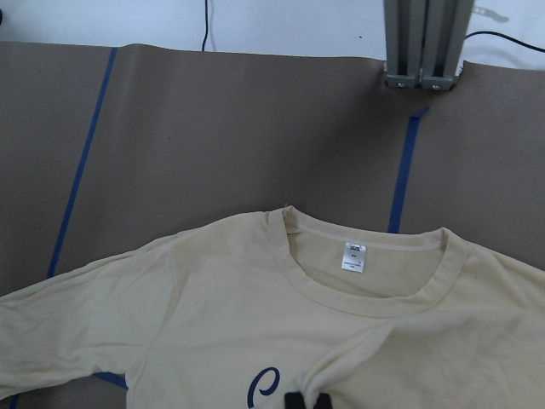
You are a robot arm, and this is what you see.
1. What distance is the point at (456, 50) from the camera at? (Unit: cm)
32.6cm.
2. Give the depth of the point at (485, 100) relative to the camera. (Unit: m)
0.379m.
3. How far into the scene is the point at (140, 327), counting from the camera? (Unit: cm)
44.6cm.
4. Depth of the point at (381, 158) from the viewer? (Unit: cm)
40.0cm.
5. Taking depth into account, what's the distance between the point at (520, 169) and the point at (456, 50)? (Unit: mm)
127mm.
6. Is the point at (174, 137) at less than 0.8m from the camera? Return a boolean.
True
